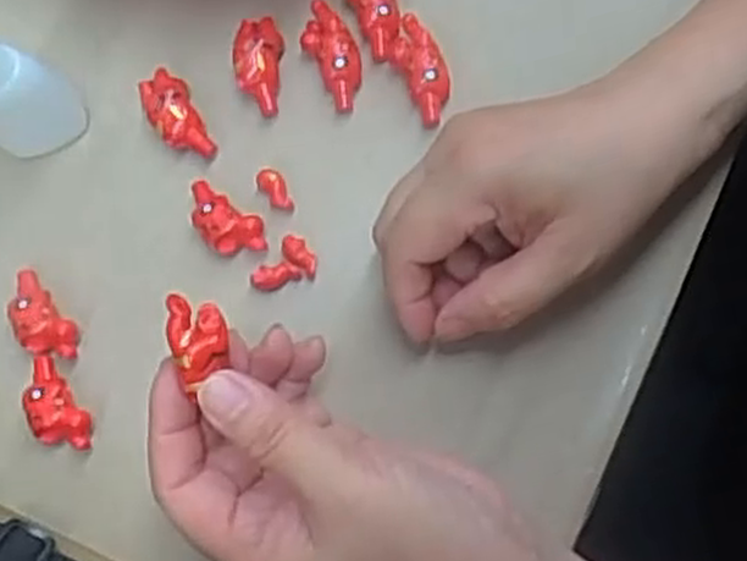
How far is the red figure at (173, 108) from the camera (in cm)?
37.6
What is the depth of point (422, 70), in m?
0.370
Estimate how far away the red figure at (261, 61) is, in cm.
38.1
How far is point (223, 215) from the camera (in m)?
0.357
